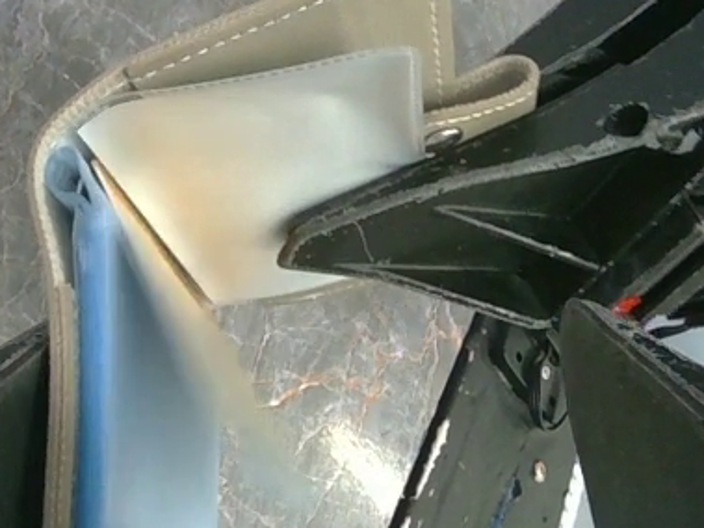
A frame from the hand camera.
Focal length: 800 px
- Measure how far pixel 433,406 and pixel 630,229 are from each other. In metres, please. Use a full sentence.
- The actual distance between pixel 433,406 and pixel 630,229 is close to 0.229 metres.
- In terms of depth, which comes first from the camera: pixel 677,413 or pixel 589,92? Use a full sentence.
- Of pixel 677,413 and pixel 589,92, nearest the camera position is pixel 677,413.
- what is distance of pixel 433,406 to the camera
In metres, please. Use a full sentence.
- The distance between the lens and pixel 433,406 is 0.408 metres.
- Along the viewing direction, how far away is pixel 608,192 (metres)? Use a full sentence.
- As far as I can tell, pixel 608,192 is 0.198 metres from the camera.
